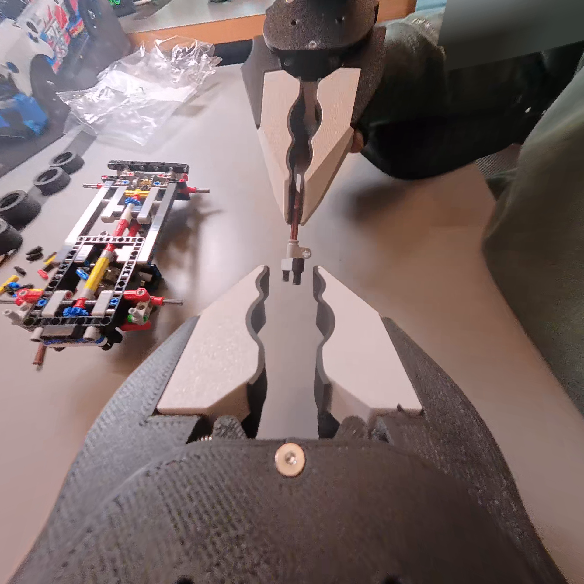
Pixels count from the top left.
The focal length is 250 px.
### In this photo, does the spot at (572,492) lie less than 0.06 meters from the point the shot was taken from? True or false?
false

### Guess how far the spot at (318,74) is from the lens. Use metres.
0.171

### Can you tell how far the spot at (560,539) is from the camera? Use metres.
0.129

